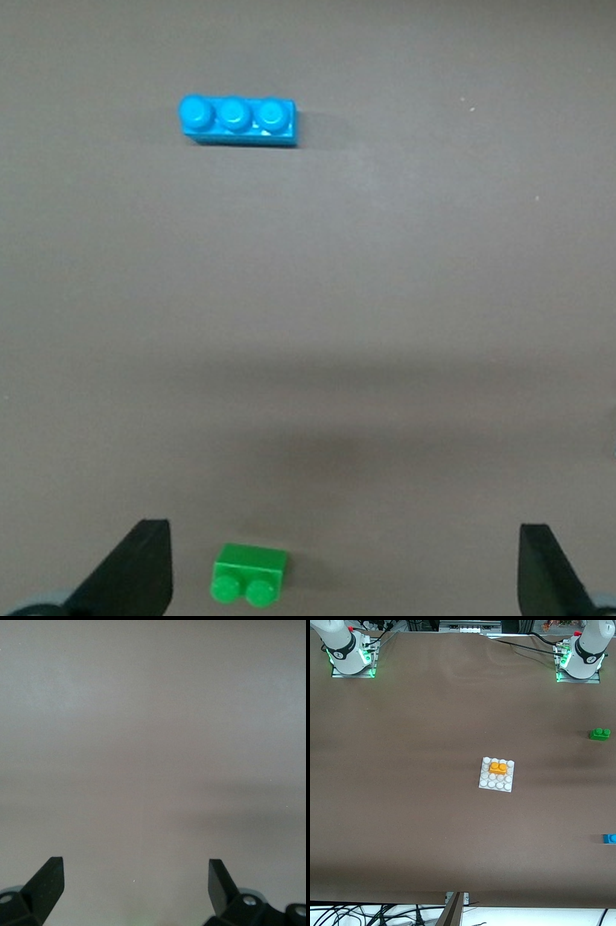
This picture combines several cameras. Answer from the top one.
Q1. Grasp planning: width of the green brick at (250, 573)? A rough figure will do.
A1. 7 centimetres

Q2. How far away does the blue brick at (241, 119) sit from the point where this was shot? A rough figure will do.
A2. 49 centimetres

